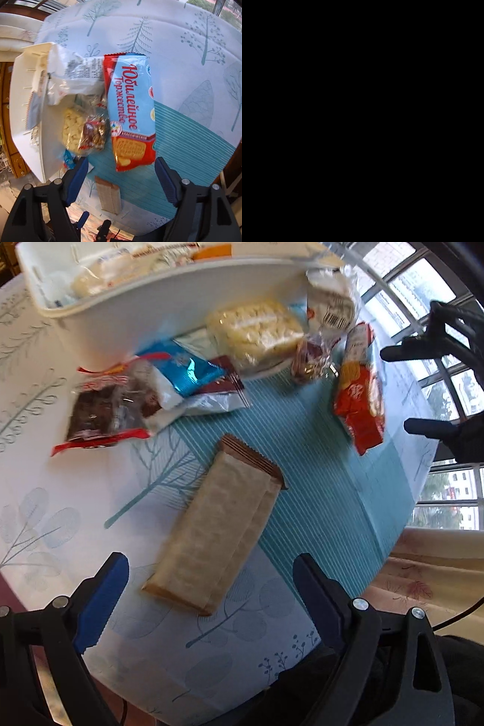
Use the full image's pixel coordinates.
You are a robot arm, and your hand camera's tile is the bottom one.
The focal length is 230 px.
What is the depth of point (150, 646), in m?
0.158
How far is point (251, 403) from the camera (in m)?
0.171
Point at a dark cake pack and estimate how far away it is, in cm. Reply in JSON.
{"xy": [106, 410], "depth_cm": 13.2}
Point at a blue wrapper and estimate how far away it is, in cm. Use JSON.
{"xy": [180, 369], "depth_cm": 13.8}
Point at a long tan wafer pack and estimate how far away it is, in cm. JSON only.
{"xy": [217, 525], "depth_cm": 15.8}
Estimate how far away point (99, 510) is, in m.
0.156
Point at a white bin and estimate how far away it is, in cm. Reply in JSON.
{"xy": [135, 309], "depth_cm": 10.2}
